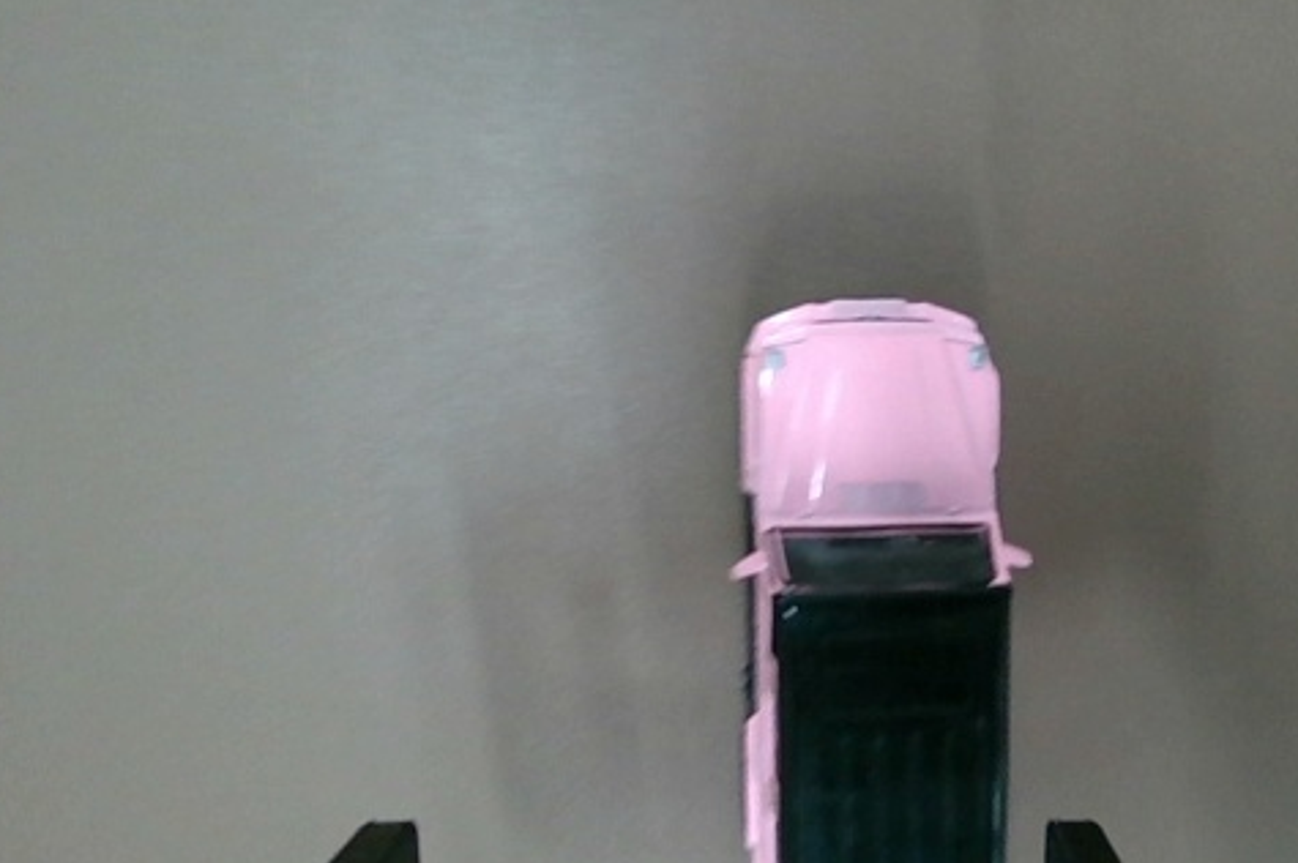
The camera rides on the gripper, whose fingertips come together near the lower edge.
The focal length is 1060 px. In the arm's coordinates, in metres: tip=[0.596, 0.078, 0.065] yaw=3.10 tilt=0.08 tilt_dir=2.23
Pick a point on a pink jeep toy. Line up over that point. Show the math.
Pink jeep toy: at (875, 665)
Spot straight below the gripper: (737, 684)
Offset right in the picture ≈ 0.025 m
Offset up in the picture ≈ 0.021 m
Picture right, in the arm's axes = (cos(yaw), sin(yaw)) = (cos(3.10), sin(3.10)) = (-0.999, 0.042)
Picture up, in the arm's axes = (-sin(yaw), cos(yaw)) = (-0.042, -0.999)
Move = offset right × picture right + offset up × picture up = 0.025 × (-0.999, 0.042) + 0.021 × (-0.042, -0.999) = (-0.026, -0.020) m
Goal = tip + move = (0.596, 0.078) + (-0.026, -0.020) = (0.570, 0.058) m
Length of the move = √((-0.026)² + (-0.020)²) = 0.033 m
Lined up before moving (within 0.02 m)? 0.033 ≥ 0.02, so no
